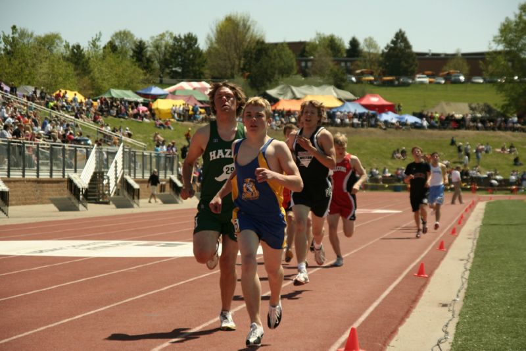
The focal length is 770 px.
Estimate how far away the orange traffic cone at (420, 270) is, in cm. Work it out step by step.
Endpoints: (422, 262), (422, 277)
Real span: about 22.6 cm
Apparent span = 277 - 262 = 15 px
Depth = focal length * real span / apparent span = 770 * 22.6 / 15 = 1160.1 cm
